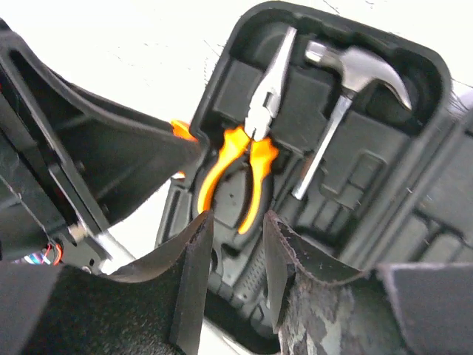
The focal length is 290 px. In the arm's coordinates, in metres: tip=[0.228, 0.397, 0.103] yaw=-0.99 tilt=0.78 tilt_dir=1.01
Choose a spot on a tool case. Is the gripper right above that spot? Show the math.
Tool case: at (388, 199)
Spot straight below the gripper: (278, 188)
Offset right in the image: about 0.074 m
Offset up in the image: about 0.000 m
Image right, in the arm's axes = (cos(yaw), sin(yaw)) = (cos(-0.99), sin(-0.99)) = (0.549, -0.836)
Image up, in the arm's axes = (-sin(yaw), cos(yaw)) = (0.836, 0.549)
Move = offset right * image right + offset up * image up = 0.074 * (0.549, -0.836) + 0.000 * (0.836, 0.549) = (0.041, -0.062) m
Goal = tip + move = (0.228, 0.397) + (0.041, -0.062) = (0.269, 0.335) m
Distance to move = sqrt(0.041^2 + (-0.062)^2) = 0.074 m
Lined up (within 0.02 m)? 0.074 >= 0.02, so no
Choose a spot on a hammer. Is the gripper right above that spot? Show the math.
Hammer: at (358, 66)
Spot straight below the gripper: (278, 188)
Offset right in the image: about 0.052 m
Offset up in the image: about 0.083 m
Image right, in the arm's axes = (cos(yaw), sin(yaw)) = (cos(-0.99), sin(-0.99)) = (0.549, -0.836)
Image up, in the arm's axes = (-sin(yaw), cos(yaw)) = (0.836, 0.549)
Move = offset right * image right + offset up * image up = 0.052 * (0.549, -0.836) + 0.083 * (0.836, 0.549) = (0.098, 0.002) m
Goal = tip + move = (0.228, 0.397) + (0.098, 0.002) = (0.326, 0.399) m
Distance to move = sqrt(0.098^2 + 0.002^2) = 0.098 m
Lined up (within 0.02 m)? 0.098 >= 0.02, so no
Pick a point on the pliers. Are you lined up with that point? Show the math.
Pliers: at (264, 103)
Spot straight below the gripper: (278, 188)
Offset right in the image: about -0.008 m
Offset up in the image: about 0.063 m
Image right, in the arm's axes = (cos(yaw), sin(yaw)) = (cos(-0.99), sin(-0.99)) = (0.549, -0.836)
Image up, in the arm's axes = (-sin(yaw), cos(yaw)) = (0.836, 0.549)
Move = offset right * image right + offset up * image up = -0.008 * (0.549, -0.836) + 0.063 * (0.836, 0.549) = (0.048, 0.041) m
Goal = tip + move = (0.228, 0.397) + (0.048, 0.041) = (0.276, 0.438) m
Distance to move = sqrt(0.048^2 + 0.041^2) = 0.063 m
Lined up (within 0.02 m)? 0.063 >= 0.02, so no
